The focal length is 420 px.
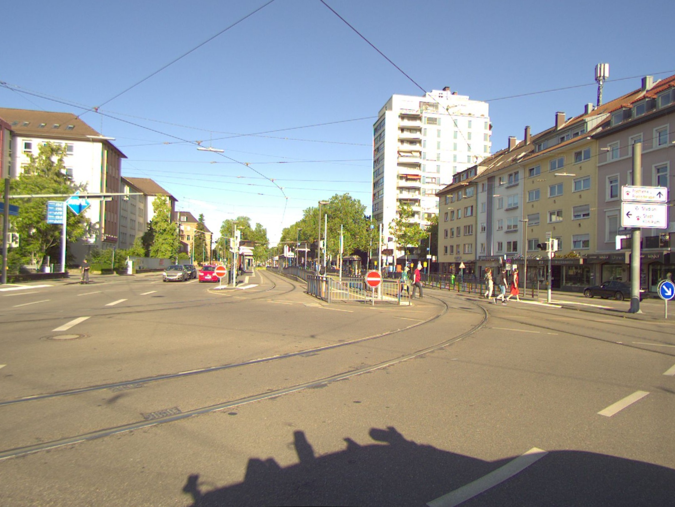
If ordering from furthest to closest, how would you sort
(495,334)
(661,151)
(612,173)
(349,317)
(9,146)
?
1. (9,146)
2. (612,173)
3. (661,151)
4. (349,317)
5. (495,334)

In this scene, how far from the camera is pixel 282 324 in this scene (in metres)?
9.38

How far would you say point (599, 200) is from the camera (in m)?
40.4

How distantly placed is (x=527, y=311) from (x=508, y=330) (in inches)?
225

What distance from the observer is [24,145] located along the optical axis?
53.6 meters

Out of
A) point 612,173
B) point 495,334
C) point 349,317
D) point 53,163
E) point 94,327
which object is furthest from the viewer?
point 53,163

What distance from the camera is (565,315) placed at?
13866 millimetres

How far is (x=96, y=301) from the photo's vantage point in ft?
43.3

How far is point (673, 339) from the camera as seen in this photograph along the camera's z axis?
978 cm

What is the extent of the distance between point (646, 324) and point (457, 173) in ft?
194

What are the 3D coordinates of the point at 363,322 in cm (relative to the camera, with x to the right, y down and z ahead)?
(62, 165, 1041)

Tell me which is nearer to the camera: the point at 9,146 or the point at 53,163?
the point at 53,163

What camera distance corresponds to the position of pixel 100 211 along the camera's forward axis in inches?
2191

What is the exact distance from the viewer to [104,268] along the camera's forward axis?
47.3 m

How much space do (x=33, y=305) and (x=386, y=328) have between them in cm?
1014

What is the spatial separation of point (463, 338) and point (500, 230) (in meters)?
50.8

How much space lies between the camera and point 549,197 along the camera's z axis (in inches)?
1848

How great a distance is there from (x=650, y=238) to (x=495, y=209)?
2281cm

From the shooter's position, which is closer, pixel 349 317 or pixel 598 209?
pixel 349 317

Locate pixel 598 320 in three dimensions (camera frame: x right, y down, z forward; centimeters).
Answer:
(783, 193, 1297)

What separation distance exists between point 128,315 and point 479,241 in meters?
56.9

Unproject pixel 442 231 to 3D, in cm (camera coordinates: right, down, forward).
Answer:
(1778, -362, 7218)

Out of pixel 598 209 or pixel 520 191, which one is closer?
pixel 598 209
